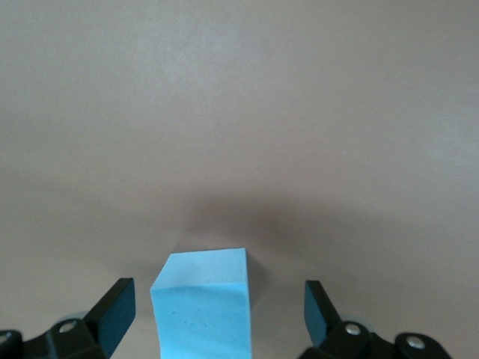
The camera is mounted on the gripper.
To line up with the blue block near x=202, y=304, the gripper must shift left.
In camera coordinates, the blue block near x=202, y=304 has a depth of 7 inches.
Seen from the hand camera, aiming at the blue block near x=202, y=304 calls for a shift down.
